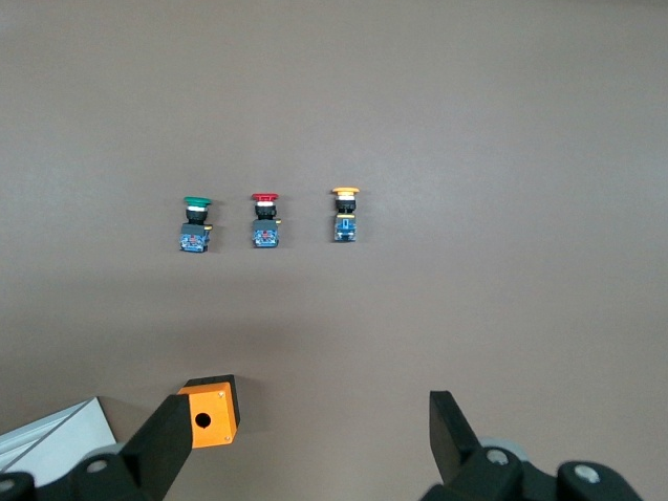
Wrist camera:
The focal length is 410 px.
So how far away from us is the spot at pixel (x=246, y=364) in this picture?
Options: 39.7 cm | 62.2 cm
62.2 cm
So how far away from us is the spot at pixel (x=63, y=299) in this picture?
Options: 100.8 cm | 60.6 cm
60.6 cm
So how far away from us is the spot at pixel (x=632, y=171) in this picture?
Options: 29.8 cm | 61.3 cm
61.3 cm
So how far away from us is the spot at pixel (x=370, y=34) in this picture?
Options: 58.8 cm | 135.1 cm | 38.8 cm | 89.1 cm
58.8 cm
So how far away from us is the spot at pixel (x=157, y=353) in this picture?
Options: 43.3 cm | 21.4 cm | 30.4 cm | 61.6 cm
61.6 cm
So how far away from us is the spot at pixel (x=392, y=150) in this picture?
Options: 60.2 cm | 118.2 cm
60.2 cm
